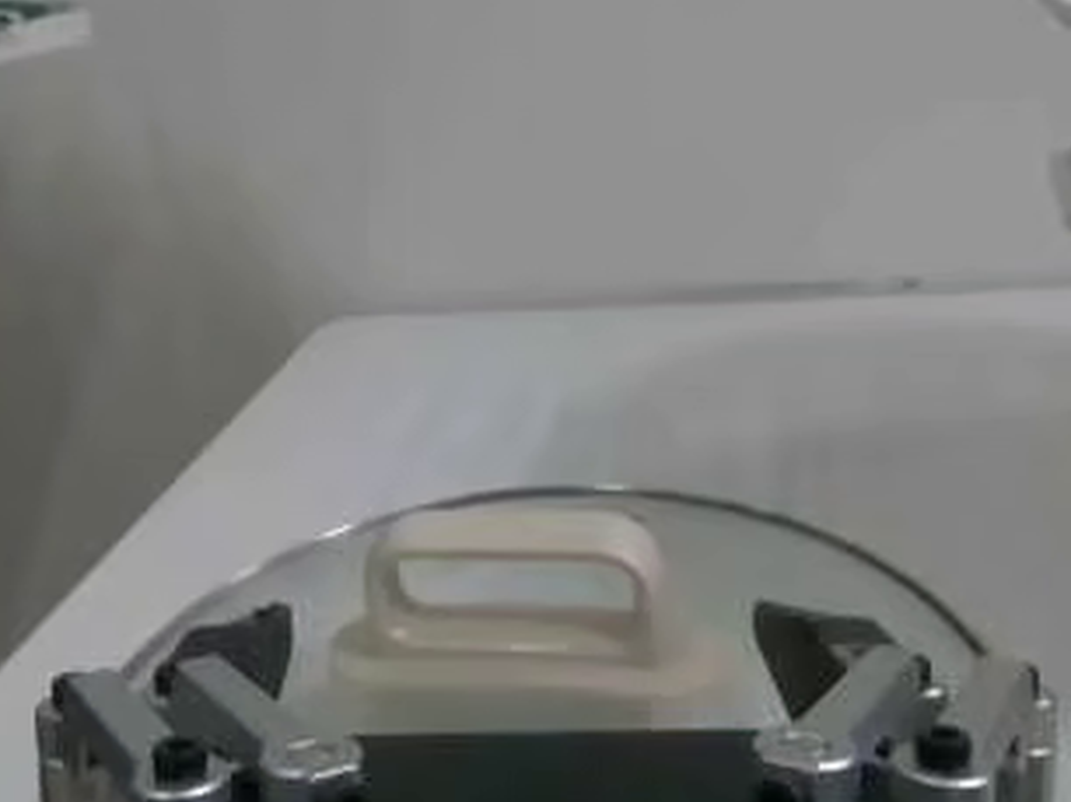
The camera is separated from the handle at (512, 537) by 0.320 m.
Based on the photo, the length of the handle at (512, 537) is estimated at 0.085 m.
